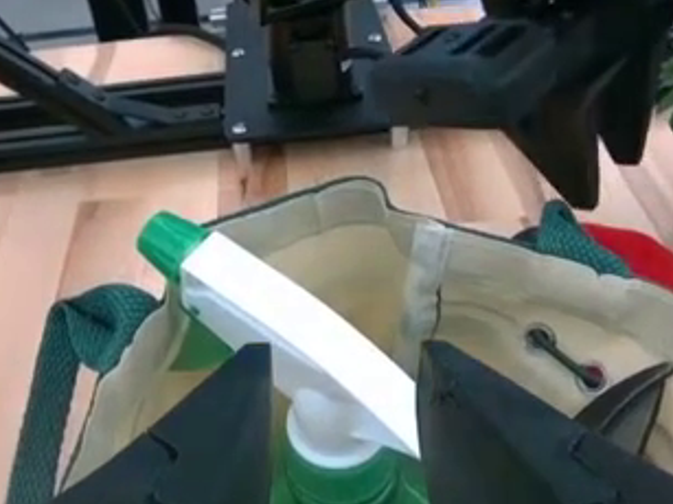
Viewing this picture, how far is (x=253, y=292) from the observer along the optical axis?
6.62 inches

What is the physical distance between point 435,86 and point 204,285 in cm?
9.9

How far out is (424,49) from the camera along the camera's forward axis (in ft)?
0.749

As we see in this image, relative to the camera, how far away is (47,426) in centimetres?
18.1

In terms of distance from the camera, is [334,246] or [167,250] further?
[334,246]

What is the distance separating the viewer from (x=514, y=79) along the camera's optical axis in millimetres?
208

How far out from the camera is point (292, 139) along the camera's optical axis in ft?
1.542

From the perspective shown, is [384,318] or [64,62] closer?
[384,318]

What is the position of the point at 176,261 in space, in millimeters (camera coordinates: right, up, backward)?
(-39, -2, -170)

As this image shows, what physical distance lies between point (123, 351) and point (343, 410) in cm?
5.6

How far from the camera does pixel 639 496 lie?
0.212ft

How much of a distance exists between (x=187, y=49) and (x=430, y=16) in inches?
8.23

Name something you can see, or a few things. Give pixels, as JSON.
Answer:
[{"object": "spray bottle", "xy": [321, 476]}]

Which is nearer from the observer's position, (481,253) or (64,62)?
(481,253)

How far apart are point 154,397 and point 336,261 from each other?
68mm

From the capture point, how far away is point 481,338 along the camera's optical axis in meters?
0.223

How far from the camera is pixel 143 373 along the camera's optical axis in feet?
0.601

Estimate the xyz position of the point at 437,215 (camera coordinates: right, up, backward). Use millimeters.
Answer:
(59, 22, -429)
